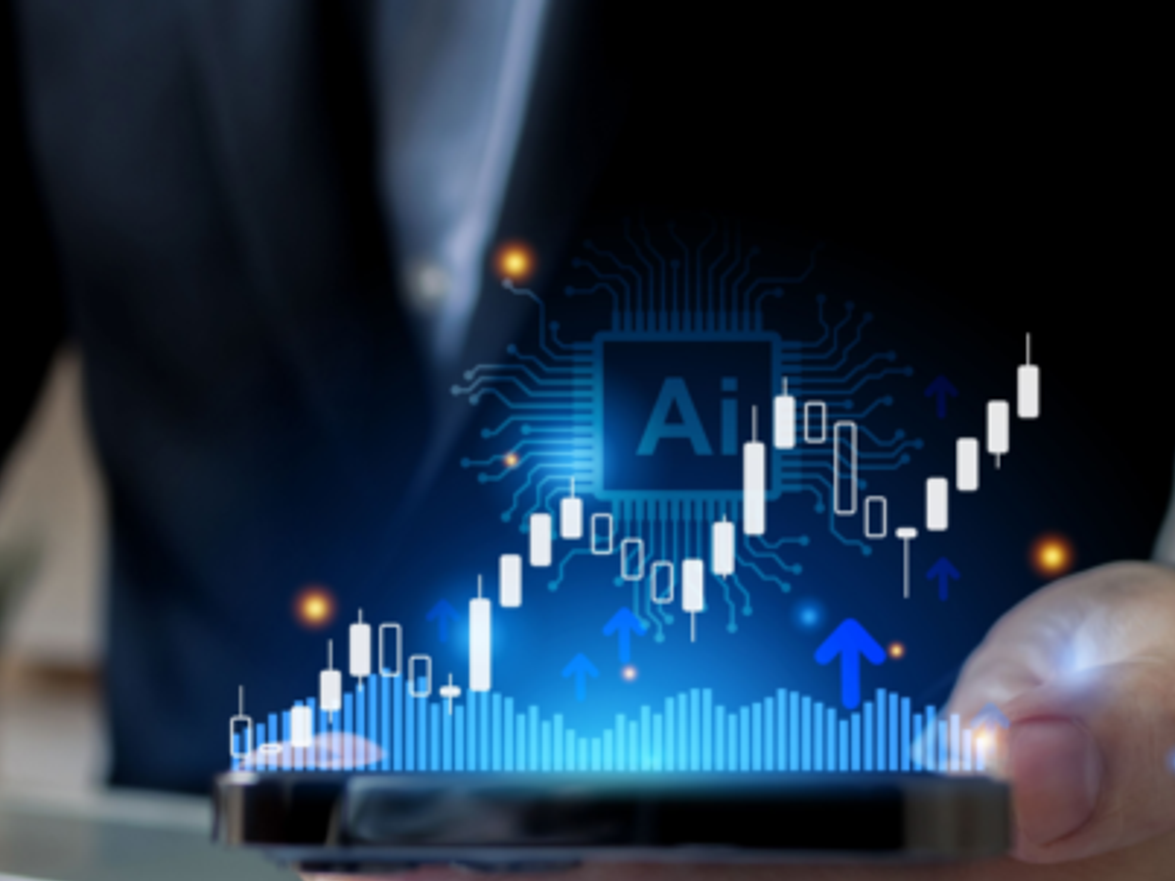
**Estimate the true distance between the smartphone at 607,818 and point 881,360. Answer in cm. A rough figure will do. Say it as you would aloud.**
Thirteen centimetres.

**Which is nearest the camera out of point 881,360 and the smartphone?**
The smartphone.

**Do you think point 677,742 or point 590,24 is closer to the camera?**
Point 677,742.

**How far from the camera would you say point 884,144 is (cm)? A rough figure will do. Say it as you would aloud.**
Fifty-two centimetres.

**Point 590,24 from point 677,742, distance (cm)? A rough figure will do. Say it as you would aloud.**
Twenty-two centimetres.

